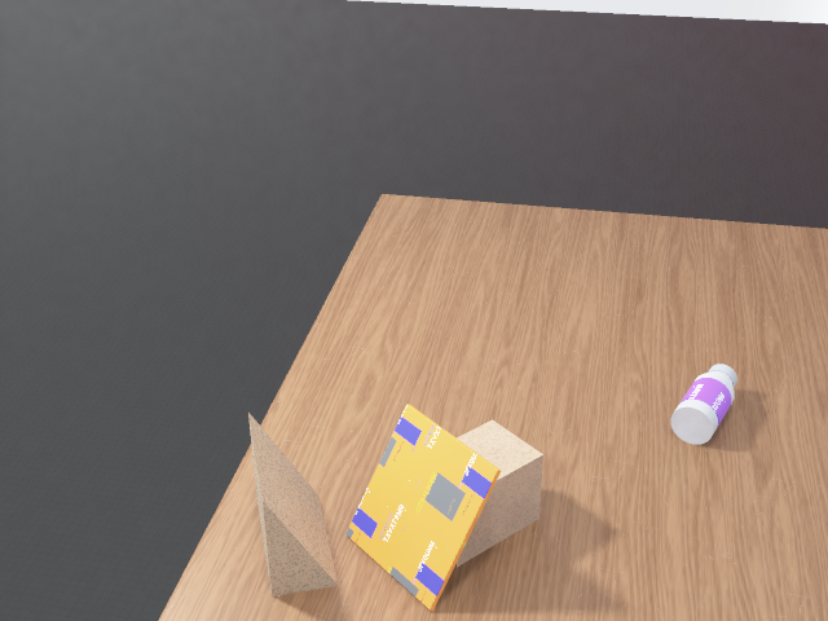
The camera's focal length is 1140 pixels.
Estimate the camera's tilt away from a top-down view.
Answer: 59°
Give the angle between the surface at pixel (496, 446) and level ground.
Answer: 0°
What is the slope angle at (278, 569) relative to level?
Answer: 90°
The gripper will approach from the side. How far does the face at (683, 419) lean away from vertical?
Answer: 0°
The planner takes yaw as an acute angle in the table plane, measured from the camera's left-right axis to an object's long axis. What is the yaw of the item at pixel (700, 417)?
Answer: 59°
